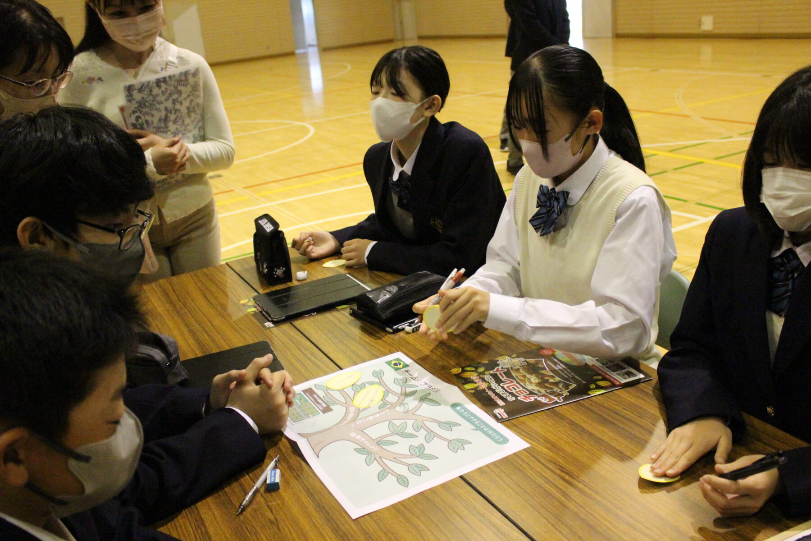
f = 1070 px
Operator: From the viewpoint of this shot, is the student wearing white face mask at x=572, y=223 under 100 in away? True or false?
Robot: true
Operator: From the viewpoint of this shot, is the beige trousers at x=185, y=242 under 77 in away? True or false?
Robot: false
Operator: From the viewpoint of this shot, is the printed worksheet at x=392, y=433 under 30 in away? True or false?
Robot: false
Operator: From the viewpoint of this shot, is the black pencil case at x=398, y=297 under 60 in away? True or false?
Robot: false
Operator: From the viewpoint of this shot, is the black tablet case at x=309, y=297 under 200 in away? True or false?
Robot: true
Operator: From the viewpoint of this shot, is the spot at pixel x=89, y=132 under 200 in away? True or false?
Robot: true
